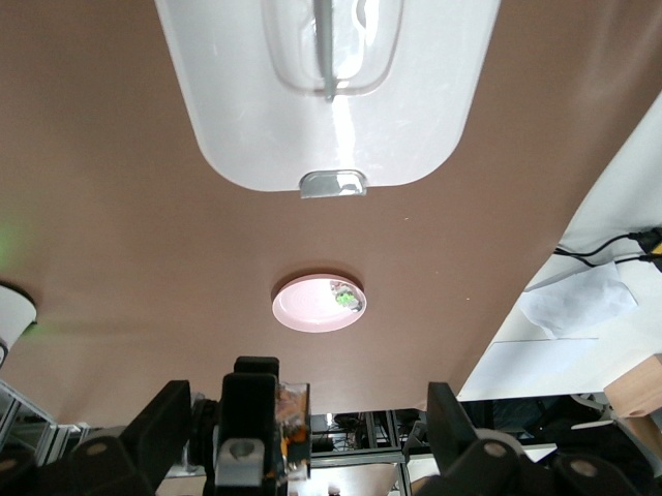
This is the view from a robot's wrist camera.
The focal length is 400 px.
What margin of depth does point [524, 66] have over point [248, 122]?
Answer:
5.4 inches
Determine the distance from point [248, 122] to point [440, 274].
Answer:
21.1 inches
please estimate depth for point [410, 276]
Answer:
30.1 inches
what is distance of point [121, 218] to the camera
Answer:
23.5 inches
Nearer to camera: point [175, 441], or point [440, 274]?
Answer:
Point [175, 441]
